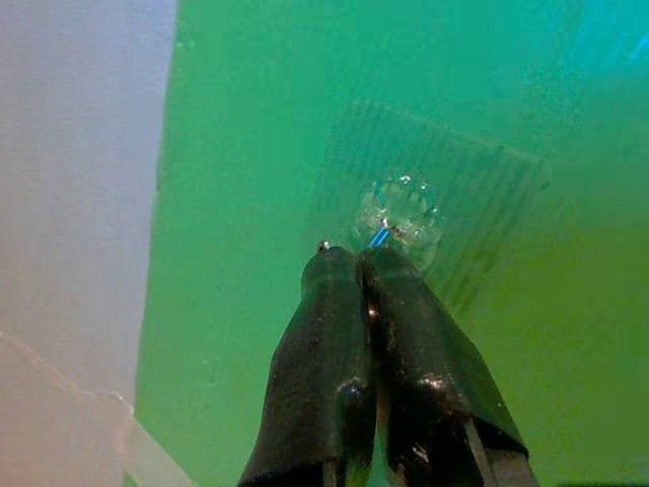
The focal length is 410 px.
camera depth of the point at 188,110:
152 mm
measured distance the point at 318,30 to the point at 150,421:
191 mm
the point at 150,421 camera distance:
201 mm
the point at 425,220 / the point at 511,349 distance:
40 mm
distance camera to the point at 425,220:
111 mm
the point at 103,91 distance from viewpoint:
159 mm
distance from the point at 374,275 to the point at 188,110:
106 mm
